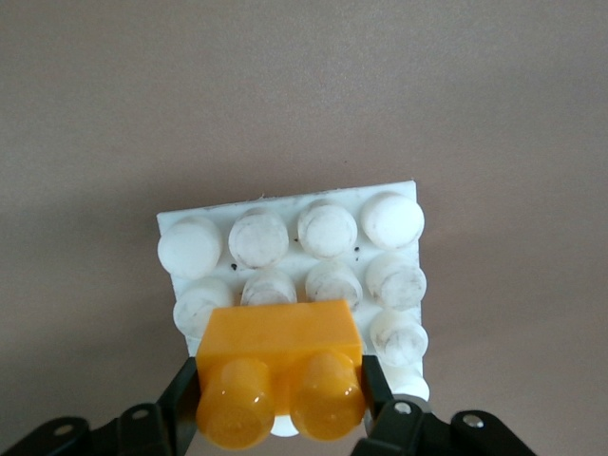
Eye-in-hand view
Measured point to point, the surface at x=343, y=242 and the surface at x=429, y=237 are 57mm apart.
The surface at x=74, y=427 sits 104mm from the camera.
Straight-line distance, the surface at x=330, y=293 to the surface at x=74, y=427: 102mm.
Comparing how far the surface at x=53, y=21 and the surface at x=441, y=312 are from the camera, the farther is the surface at x=441, y=312.
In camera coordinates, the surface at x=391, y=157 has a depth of 178mm.
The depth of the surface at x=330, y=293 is 165mm.
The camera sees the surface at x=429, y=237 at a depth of 191mm.
